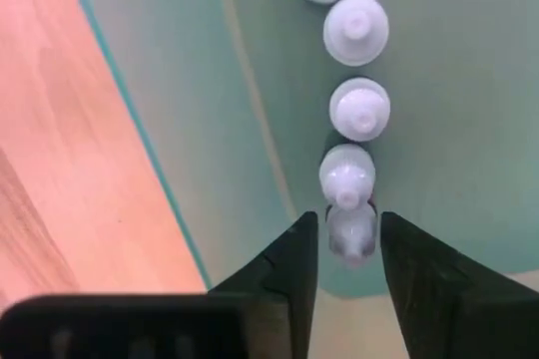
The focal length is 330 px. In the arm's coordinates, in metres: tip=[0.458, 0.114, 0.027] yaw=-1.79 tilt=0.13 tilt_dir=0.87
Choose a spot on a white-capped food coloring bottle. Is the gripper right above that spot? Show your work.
White-capped food coloring bottle: at (349, 230)
Where the gripper would land: (349, 235)
Error right in the image: about 0.000 m
Error up in the image: about 0.004 m
Image right, in the arm's axes = (cos(yaw), sin(yaw)) = (cos(-1.79), sin(-1.79)) = (-0.217, -0.976)
Image up, in the arm's axes = (-sin(yaw), cos(yaw)) = (0.976, -0.217)
Move = error right * image right + error up * image up = 0.000 * (-0.217, -0.976) + 0.004 * (0.976, -0.217) = (0.004, -0.001) m
Goal = tip + move = (0.458, 0.114) + (0.004, -0.001) = (0.462, 0.113) m
Length of the move = sqrt(0.004^2 + (-0.001)^2) = 0.004 m
Lined up (within 0.02 m)? 0.004 < 0.02, so yes
